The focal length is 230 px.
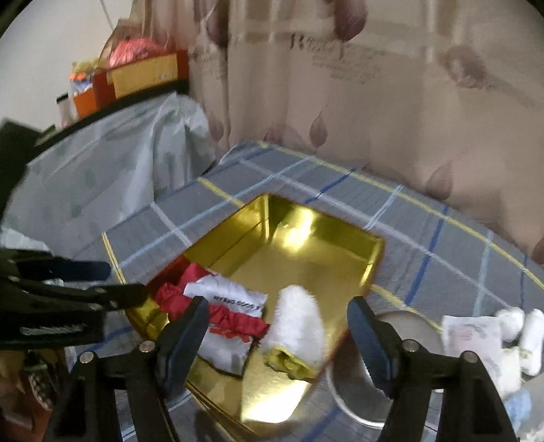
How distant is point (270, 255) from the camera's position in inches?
11.45

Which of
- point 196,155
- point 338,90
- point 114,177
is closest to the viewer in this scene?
point 338,90

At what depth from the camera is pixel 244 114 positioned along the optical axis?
1.754ft

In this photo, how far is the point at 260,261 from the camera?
28.3cm

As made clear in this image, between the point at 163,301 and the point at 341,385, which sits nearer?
the point at 341,385

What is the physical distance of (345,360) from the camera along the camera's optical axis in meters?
0.163

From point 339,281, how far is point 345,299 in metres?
0.025

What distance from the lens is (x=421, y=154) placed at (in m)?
0.347

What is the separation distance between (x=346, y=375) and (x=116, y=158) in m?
0.828

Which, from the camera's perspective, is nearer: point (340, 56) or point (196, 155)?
point (340, 56)

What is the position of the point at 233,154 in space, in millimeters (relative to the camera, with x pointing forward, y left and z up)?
(573, 101, 173)

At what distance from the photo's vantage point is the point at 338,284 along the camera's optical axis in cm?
25.1

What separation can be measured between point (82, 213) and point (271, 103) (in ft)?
2.304

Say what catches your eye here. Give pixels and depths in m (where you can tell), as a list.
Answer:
- white fluffy roll (299, 322): 0.158 m
- patterned packet (470, 333)
- gold tin box (306, 255): 0.288 m

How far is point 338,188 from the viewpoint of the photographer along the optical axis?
0.409 metres

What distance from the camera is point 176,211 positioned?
0.370 m

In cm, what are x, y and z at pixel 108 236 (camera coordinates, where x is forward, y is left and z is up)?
(32.6, 28.5, -2.0)

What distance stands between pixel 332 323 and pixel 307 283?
5.8 centimetres
